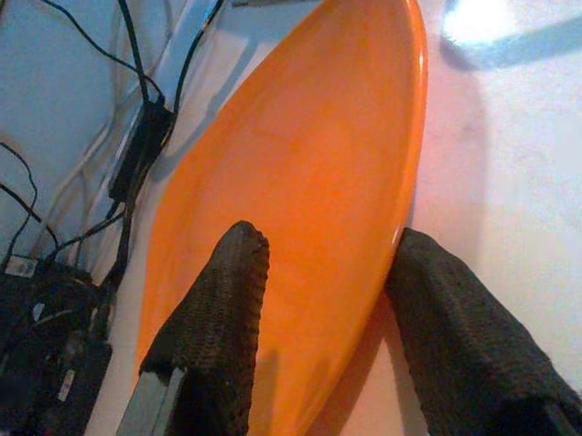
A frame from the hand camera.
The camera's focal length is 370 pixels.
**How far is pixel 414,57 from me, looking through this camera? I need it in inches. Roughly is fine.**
roughly 5 inches

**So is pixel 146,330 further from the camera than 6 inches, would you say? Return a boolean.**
true

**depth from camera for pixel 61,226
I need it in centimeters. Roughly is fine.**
roughly 52 centimeters

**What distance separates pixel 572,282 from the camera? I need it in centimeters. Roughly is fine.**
roughly 8 centimeters

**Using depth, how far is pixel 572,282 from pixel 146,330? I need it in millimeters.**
roughly 244 millimeters

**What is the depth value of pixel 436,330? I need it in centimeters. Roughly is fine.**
roughly 7 centimeters

